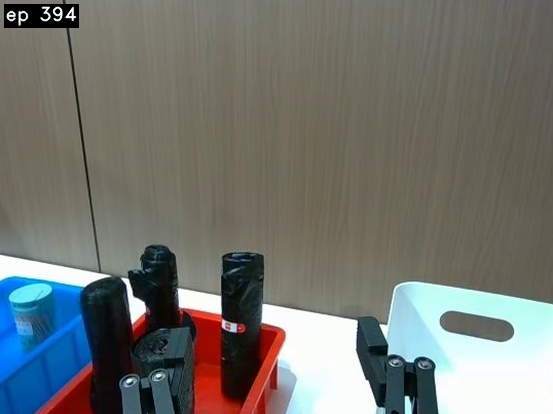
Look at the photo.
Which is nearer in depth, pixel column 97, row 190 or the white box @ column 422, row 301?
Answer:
The nearer one is the white box @ column 422, row 301.
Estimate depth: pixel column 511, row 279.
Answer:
It's roughly 54.3 cm from the lens.
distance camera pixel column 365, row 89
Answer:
Pixel column 365, row 89 sits about 52.3 cm away.
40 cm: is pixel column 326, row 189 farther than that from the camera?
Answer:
yes
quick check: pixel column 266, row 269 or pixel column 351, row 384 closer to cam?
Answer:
Pixel column 351, row 384 is closer.
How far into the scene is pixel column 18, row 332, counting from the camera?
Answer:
It's 50.4 cm away.
